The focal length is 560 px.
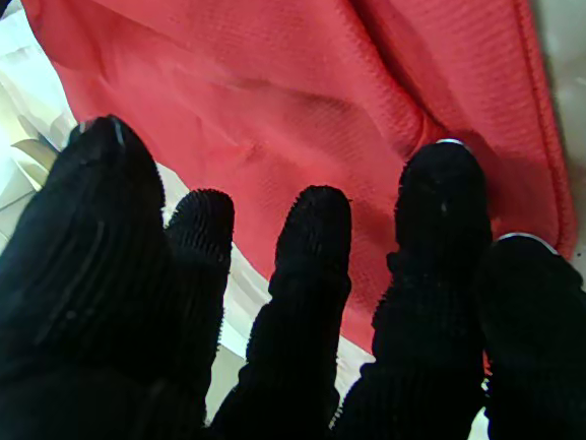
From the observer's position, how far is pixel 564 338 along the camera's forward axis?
103mm

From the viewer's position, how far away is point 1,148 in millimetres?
838

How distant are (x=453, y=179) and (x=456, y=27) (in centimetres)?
3.0

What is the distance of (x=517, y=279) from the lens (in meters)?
0.105

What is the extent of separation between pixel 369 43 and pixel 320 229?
0.152 feet

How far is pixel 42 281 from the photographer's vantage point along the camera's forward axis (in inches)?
2.50

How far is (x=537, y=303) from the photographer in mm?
103

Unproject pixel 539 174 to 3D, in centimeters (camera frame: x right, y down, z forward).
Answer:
(5.1, -1.0, 12.5)

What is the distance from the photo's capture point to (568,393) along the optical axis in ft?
0.344

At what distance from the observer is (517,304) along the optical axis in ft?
0.341

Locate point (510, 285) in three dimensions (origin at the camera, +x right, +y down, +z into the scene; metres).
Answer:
(0.037, 0.011, 0.105)

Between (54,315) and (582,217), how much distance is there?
0.368ft

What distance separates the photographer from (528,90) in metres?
0.113

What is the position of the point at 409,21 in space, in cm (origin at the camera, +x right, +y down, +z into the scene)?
(2.4, -4.2, 11.9)

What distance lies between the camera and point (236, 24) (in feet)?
0.503
